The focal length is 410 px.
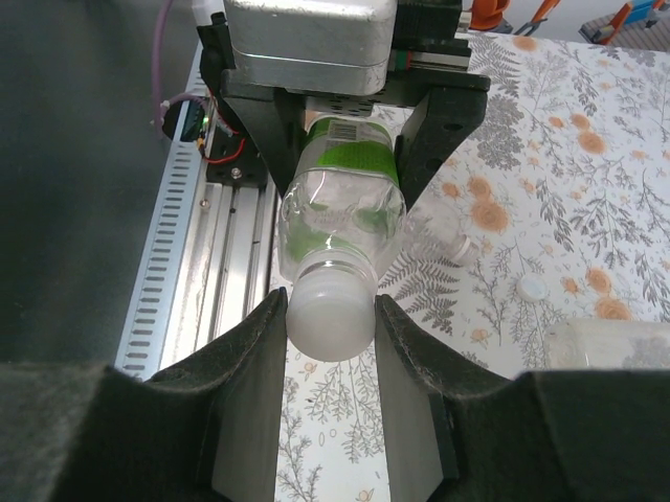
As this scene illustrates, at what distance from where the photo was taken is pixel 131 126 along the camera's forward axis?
0.507 m

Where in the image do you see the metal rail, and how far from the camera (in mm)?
(210, 263), 432 mm

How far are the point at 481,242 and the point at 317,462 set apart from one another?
29.6 centimetres

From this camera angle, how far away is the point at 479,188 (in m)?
0.517

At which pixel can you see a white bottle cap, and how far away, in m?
(330, 319), 0.145 m

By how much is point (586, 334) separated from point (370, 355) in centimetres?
21.3

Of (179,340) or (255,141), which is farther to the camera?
(179,340)

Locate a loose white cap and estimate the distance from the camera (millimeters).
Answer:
(533, 290), 447 millimeters

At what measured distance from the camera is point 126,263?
0.422m

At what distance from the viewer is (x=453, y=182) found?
20.37 inches

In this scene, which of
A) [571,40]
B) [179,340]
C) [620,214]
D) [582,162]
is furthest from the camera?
[571,40]

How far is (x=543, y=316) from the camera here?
1.453ft

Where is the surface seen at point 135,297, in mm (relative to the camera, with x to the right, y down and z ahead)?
(-200, 48, 407)

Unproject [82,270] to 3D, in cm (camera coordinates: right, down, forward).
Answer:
(-25.8, 2.1, 41.4)

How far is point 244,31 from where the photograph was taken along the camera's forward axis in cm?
10.1

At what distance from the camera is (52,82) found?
1.725 feet

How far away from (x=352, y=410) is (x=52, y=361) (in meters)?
0.276

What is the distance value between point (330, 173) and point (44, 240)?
0.389m

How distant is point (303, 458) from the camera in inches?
13.97

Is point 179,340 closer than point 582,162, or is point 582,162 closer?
point 179,340
